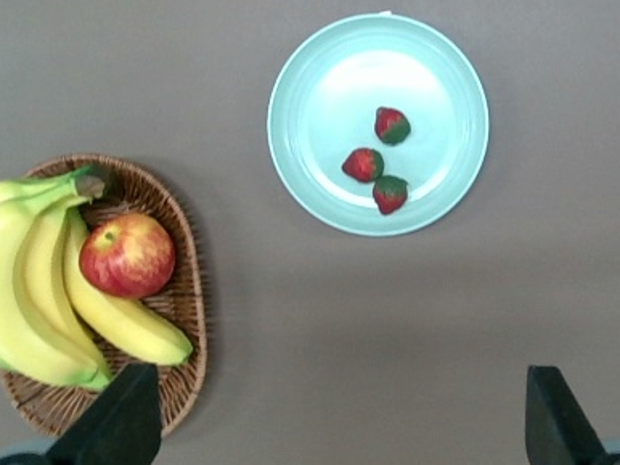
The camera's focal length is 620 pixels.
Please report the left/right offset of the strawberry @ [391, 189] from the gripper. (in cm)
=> Right: 1.6cm
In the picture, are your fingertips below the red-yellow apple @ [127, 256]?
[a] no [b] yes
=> [b]
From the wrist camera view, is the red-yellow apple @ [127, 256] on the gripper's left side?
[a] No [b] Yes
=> [b]
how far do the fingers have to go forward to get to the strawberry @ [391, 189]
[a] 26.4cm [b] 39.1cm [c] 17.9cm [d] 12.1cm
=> [b]
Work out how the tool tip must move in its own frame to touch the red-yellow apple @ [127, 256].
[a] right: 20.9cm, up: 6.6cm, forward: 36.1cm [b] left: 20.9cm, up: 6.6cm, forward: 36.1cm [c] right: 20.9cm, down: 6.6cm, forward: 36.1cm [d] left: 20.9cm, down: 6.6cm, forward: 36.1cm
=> [d]
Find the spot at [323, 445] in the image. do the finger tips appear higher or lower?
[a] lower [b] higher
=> [b]
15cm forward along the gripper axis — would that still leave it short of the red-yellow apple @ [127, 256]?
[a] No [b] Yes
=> [b]
